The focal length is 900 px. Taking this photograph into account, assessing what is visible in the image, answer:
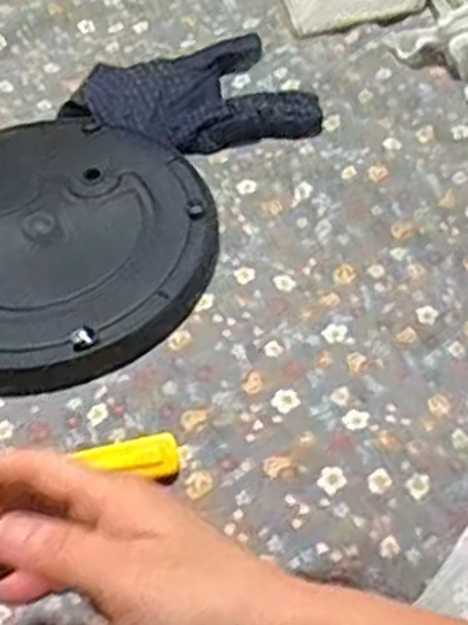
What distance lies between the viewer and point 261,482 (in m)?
0.437

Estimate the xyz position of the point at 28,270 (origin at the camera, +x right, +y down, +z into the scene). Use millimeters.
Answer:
(-111, -24, 496)

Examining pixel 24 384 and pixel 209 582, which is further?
pixel 24 384

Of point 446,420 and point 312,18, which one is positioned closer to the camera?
point 446,420

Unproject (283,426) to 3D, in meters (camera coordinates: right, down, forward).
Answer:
(0.025, 0.055, 0.450)

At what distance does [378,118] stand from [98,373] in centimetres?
25.8

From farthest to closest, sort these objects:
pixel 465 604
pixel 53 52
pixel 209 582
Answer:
pixel 53 52 > pixel 465 604 > pixel 209 582

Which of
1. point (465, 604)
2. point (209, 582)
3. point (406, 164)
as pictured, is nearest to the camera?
point (209, 582)

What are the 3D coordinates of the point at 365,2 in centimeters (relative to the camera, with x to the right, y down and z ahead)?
(10.1, -23.8, 66.2)

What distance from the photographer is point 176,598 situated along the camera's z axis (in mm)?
343

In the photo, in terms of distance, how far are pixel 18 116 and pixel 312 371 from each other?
0.281 meters

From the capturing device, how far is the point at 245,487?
0.436m

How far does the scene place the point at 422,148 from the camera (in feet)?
1.866

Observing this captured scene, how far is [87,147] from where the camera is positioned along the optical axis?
554 millimetres

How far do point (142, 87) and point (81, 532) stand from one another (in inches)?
13.43

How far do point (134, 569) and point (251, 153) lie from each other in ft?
1.006

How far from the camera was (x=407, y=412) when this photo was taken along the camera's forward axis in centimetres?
45.9

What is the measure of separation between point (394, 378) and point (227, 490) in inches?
4.14

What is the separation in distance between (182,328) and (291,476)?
0.098 meters

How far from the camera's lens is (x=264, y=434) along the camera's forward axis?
1.470 ft

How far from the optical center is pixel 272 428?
450 millimetres

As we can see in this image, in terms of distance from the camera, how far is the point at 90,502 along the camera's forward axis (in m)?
0.376
